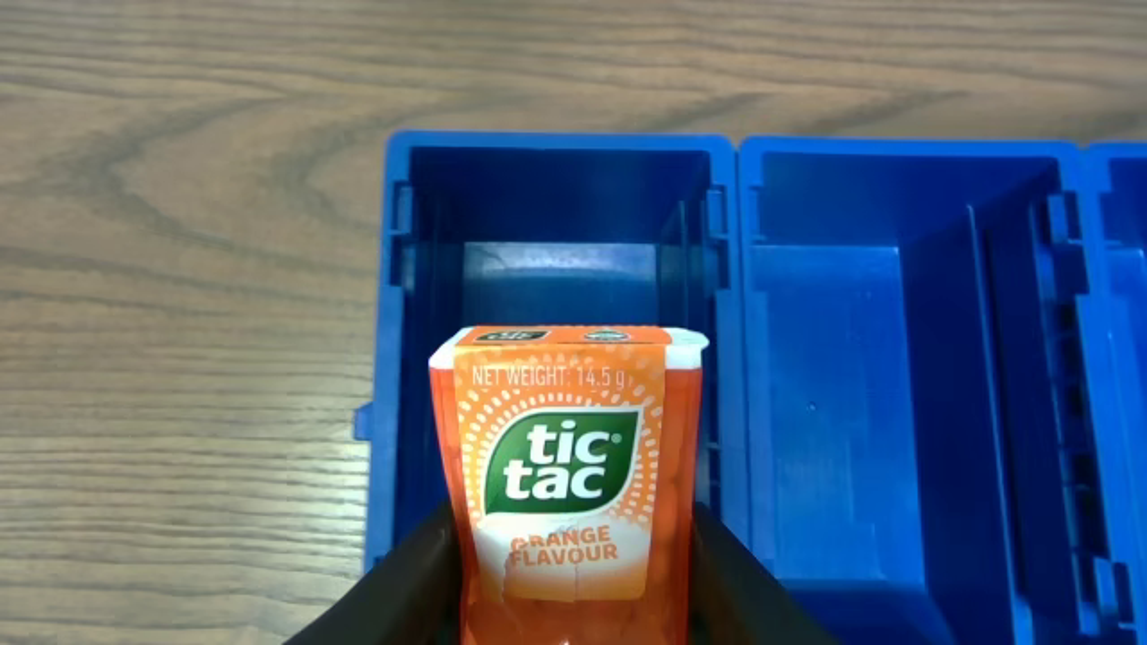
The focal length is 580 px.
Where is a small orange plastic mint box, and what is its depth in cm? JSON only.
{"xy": [567, 402], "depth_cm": 7.3}
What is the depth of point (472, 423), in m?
0.074
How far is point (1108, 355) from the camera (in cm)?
15.5
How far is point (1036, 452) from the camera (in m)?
0.173
